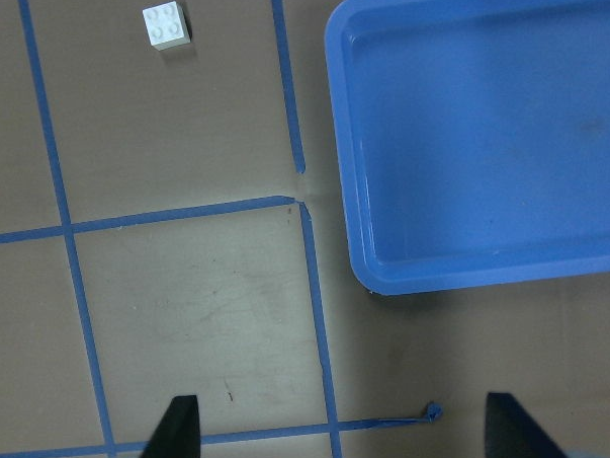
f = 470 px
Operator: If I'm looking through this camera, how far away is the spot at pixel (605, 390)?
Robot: 463mm
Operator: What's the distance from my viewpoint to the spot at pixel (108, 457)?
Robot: 512mm
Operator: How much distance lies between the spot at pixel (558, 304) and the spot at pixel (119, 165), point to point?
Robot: 454mm
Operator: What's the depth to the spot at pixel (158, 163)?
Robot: 466mm
